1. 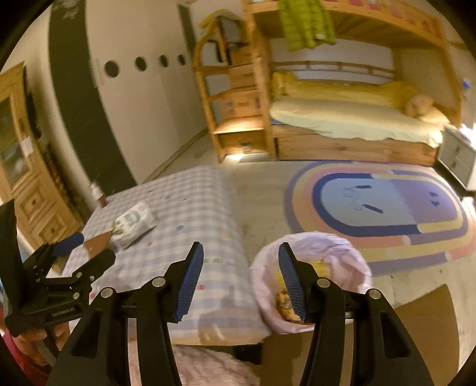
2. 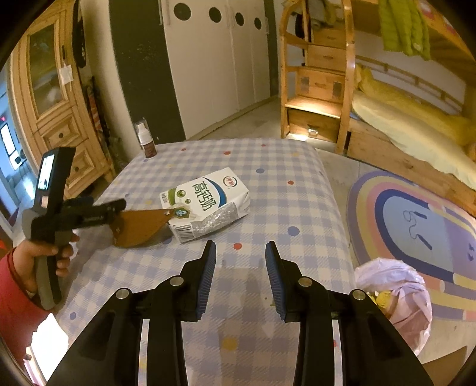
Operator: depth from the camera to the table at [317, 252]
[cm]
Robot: The camera is 19.4 cm from the table at [317, 252].
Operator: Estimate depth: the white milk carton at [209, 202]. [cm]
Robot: Around 22.5 cm.
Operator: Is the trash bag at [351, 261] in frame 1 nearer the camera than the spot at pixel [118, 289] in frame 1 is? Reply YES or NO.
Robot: NO
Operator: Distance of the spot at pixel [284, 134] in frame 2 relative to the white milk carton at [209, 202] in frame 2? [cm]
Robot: Somewhere around 129.5 cm.
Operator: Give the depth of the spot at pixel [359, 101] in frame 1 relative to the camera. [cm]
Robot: 154.2 cm, roughly.
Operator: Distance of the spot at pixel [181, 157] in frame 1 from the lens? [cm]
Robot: It's about 189.2 cm away.
